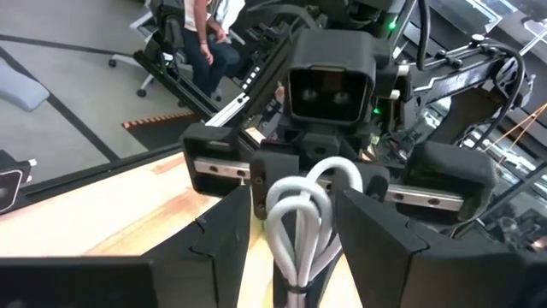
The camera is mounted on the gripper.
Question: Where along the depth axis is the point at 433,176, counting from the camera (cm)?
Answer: 15.1 cm

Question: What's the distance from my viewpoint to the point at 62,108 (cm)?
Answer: 172.4 cm

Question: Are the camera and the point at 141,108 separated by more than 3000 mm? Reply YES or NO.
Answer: NO

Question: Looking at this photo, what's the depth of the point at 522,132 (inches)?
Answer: 131.7 in

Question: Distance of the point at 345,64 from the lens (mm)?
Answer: 134 mm

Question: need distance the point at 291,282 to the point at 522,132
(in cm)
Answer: 443.7 cm

